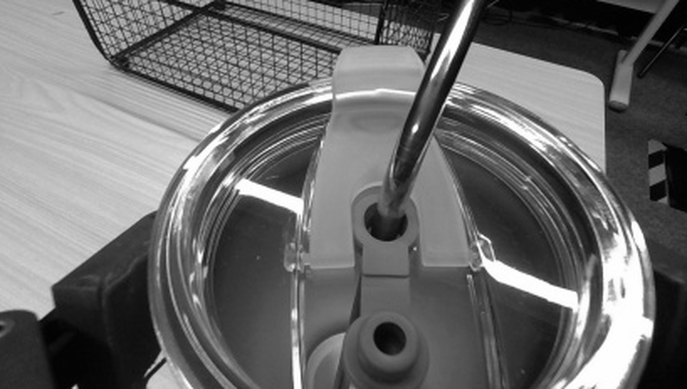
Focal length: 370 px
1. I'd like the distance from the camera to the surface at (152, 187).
11.9 inches
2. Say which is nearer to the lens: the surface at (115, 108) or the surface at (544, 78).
The surface at (115, 108)
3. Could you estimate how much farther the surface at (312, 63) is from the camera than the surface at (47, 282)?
7.3 inches
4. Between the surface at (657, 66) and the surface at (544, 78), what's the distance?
71.8 inches
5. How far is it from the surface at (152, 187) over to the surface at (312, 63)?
9.1 inches
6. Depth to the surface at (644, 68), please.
65.7 inches
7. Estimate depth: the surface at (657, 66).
67.5 inches
